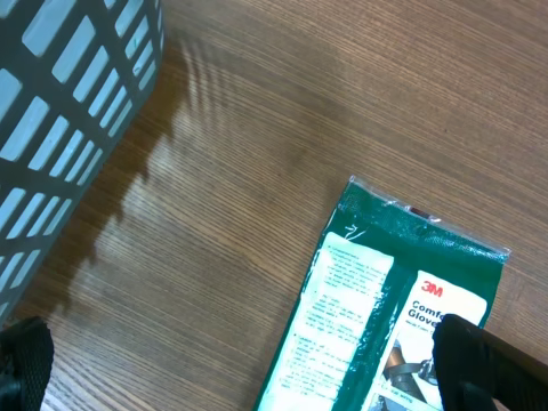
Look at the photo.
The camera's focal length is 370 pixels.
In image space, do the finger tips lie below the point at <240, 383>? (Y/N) N.
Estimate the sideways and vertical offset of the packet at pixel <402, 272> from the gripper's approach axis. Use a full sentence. The sideways and vertical offset from the gripper's axis to the packet at pixel <402, 272> is 114 mm to the right and 89 mm down.
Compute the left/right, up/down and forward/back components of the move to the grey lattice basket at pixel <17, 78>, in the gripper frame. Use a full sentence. The hand-frame displacement from the fingertips to the grey lattice basket at pixel <17, 78> is 75 mm to the left, 57 mm up and 57 mm forward.
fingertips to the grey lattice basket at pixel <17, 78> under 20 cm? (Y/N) Y
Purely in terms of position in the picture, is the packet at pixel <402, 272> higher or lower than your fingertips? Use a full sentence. In the picture, the packet at pixel <402, 272> appears higher than the fingertips.
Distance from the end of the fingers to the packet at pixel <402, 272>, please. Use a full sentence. Measured from the fingertips, the packet at pixel <402, 272> is 209 mm away.
